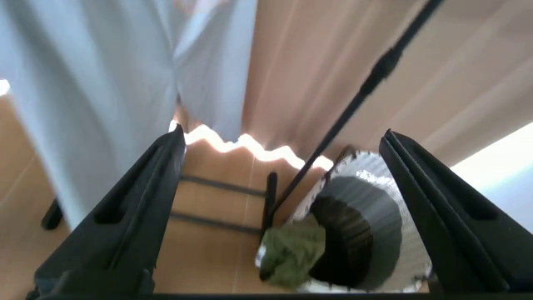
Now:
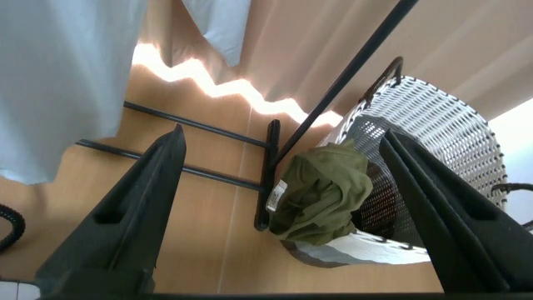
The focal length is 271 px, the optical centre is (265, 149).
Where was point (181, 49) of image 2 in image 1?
[195, 121]
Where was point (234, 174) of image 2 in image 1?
[239, 222]
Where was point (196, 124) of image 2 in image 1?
[208, 182]
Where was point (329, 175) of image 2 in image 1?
[290, 245]
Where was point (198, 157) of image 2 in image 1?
[209, 210]
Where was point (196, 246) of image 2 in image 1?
[209, 283]
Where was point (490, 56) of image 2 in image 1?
[443, 120]
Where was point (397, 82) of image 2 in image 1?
[356, 157]
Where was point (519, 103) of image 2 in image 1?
[479, 153]
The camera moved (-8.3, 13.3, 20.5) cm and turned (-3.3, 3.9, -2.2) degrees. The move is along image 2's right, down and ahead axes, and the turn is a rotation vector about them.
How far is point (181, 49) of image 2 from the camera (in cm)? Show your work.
Same point in image 1: (195, 121)
Lens distortion: small
With the camera's turn undone = (195, 121) rotated by (3.3, -3.9, 2.2) degrees = (176, 101)
Disparity in y = 101 - 49 = 52 px
Pixels from centre = 101 - 149 = -48 px
Depth = (focal length × move down - pixels from centre × move ahead) / disparity = (271 × 13.3 - (-48) × 20.5) / 52 = (3604.3 - (-984)) / 52 = 4588.3 / 52 = 88.2 cm
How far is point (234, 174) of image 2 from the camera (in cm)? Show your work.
Same point in image 1: (239, 222)
Lens distortion: small
With the camera's turn undone = (239, 222) rotated by (3.3, -3.9, 2.2) degrees = (218, 205)
Disparity in y = 205 - 174 = 31 px
Pixels from centre = 205 - 149 = 56 px
Depth = (focal length × move down - pixels from centre × move ahead) / disparity = (271 × 13.3 - 56 × 20.5) / 31 = (3604.3 - 1148) / 31 = 2456.3 / 31 = 79.2 cm
